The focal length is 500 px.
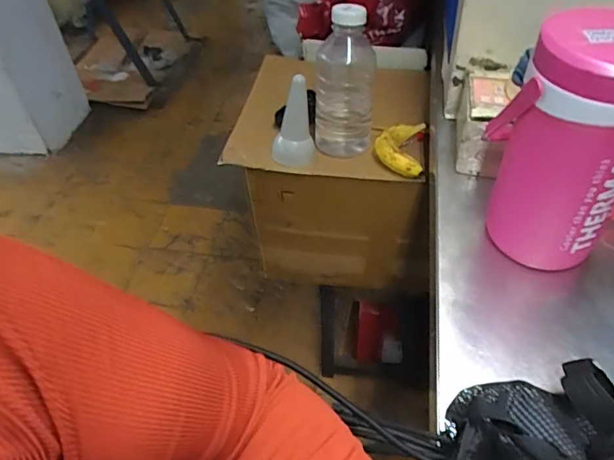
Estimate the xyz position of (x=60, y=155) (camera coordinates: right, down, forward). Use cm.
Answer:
(-95.9, -29.2, 203.6)

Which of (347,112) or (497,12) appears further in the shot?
(347,112)

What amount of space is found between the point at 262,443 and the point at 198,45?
252.6cm

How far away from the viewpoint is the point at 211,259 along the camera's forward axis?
1.67 metres

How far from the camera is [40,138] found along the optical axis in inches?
77.68

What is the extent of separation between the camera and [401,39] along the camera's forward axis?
1.04m

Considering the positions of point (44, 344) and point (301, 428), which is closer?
point (44, 344)

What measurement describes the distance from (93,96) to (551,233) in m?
2.23

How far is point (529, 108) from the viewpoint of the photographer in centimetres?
42.9

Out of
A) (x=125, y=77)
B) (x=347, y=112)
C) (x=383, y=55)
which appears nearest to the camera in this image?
(x=347, y=112)

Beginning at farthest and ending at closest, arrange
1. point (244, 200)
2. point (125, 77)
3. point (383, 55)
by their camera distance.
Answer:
point (125, 77) → point (244, 200) → point (383, 55)

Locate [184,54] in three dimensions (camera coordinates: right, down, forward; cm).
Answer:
(-60.2, -86.8, 253.7)

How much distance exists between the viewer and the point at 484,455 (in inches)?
12.28

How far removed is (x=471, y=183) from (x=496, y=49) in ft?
0.59

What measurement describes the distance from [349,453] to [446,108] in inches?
21.94

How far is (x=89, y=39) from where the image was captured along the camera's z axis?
8.352 feet

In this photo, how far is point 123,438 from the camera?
0.20m

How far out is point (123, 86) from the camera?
2.27 meters

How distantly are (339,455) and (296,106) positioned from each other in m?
0.57

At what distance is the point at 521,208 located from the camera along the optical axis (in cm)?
51.5

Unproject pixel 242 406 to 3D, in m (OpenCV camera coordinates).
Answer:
(-0.037, 0.102, 0.294)

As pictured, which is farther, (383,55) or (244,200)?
(244,200)

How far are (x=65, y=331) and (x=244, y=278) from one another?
1.40 meters
